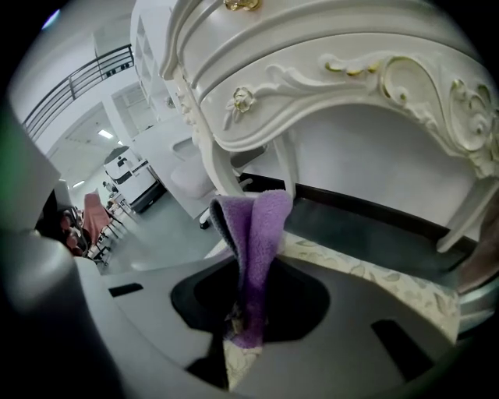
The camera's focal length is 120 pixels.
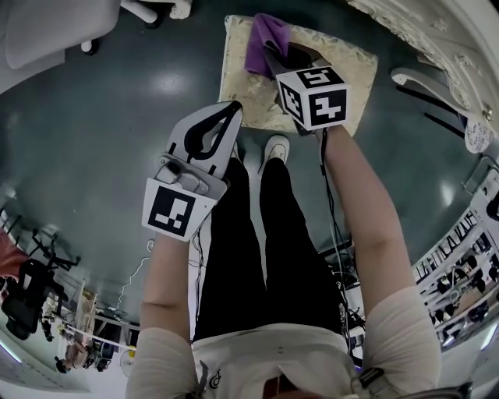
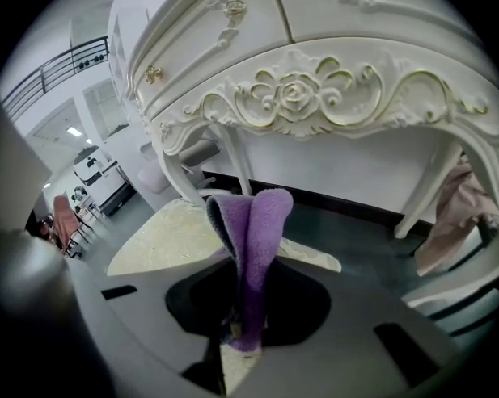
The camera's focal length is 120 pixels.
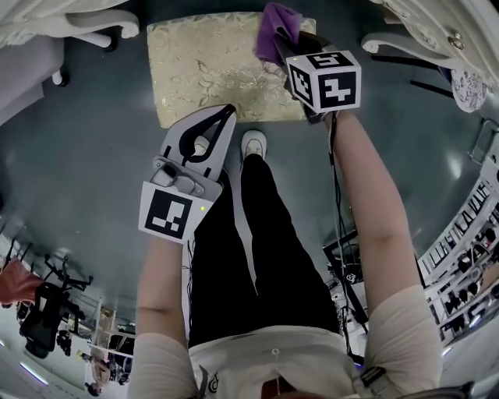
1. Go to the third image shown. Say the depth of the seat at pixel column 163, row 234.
17.6 cm
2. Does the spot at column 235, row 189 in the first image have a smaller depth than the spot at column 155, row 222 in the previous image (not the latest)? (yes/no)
No
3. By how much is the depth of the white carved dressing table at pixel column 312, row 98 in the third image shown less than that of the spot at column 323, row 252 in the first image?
3.6 cm
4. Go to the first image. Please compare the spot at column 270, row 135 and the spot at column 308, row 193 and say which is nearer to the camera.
The spot at column 270, row 135
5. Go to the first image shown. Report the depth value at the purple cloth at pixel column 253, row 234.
8.4 cm
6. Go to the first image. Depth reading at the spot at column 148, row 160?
59.9 cm
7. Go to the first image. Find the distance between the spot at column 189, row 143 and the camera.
72.9 cm
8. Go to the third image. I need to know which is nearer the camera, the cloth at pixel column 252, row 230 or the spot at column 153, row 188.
The cloth at pixel column 252, row 230
